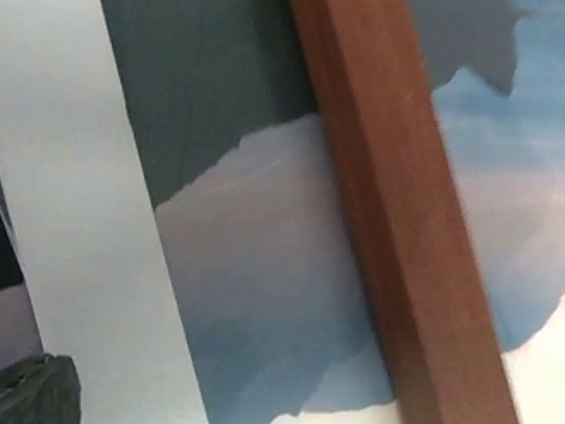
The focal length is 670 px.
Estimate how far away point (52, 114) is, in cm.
12.5
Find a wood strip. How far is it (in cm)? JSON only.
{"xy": [351, 6], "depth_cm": 14.9}
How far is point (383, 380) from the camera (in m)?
0.15
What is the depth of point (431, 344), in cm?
14.7
